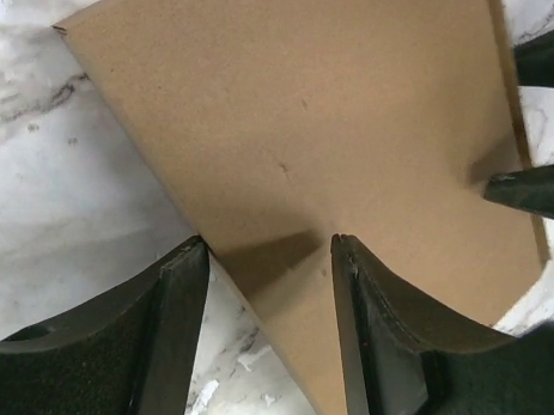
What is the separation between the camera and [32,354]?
50 millimetres

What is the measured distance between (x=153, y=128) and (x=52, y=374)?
79 millimetres

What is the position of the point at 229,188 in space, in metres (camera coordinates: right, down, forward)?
(-0.014, -0.006, 0.135)

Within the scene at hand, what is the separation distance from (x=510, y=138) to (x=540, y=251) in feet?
0.228

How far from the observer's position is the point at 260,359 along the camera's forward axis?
7.94 inches

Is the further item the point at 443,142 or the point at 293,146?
the point at 443,142

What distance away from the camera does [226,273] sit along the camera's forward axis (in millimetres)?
144

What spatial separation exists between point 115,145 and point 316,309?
86 millimetres

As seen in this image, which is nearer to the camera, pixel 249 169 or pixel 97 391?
pixel 97 391

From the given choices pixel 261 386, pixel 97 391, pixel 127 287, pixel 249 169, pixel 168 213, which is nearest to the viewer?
pixel 97 391

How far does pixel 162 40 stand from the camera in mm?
116

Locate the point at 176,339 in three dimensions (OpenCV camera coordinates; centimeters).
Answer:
(-2.2, 2.9, 10.6)

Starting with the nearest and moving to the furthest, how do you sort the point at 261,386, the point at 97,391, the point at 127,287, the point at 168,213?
the point at 97,391
the point at 127,287
the point at 168,213
the point at 261,386

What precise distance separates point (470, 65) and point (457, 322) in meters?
0.121

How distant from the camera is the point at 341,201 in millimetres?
156

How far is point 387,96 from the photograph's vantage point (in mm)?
153

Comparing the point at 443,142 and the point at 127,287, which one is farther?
the point at 443,142

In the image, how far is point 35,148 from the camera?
13.7cm

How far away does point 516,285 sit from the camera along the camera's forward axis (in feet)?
0.727

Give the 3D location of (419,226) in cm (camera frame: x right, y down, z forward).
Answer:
(5.4, 0.7, 17.8)

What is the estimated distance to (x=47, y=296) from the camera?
15.0 cm

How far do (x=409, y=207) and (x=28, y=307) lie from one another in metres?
0.132

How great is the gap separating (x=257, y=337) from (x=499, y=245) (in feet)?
0.374
